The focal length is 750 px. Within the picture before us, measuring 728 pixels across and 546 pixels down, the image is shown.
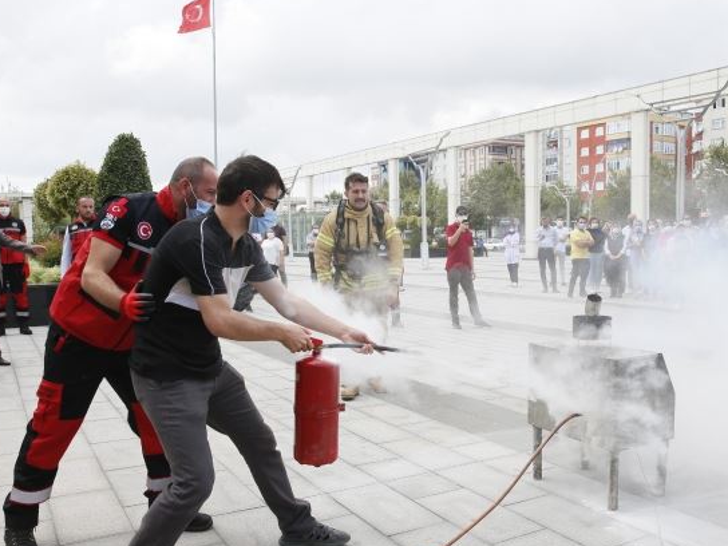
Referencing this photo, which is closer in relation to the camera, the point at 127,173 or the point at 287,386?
the point at 287,386

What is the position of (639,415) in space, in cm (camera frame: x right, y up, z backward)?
(137, -71, -366)

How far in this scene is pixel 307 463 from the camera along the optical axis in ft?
10.8

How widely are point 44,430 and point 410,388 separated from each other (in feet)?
13.2

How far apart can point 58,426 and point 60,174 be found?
91.4ft

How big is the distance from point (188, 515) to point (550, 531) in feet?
5.57

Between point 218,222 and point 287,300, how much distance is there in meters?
0.61

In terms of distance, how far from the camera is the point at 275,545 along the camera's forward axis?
137 inches

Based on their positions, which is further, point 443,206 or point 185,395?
point 443,206

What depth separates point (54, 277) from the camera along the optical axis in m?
13.6

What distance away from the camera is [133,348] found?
3045 millimetres

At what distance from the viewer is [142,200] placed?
130 inches

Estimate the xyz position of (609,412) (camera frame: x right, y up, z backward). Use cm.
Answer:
(122, -70, -368)

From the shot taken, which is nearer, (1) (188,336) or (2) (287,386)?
(1) (188,336)

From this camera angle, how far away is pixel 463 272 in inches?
454

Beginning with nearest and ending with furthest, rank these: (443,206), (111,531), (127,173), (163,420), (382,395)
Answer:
(163,420) → (111,531) → (382,395) → (127,173) → (443,206)

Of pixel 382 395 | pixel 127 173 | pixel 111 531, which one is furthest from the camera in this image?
pixel 127 173

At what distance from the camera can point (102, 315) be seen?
325cm

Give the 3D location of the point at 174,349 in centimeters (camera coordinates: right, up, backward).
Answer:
(-72, -29, -290)

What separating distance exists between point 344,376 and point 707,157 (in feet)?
189

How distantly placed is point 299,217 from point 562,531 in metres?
43.2

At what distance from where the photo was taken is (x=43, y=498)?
11.2 ft

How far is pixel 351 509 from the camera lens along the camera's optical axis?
3.91 meters
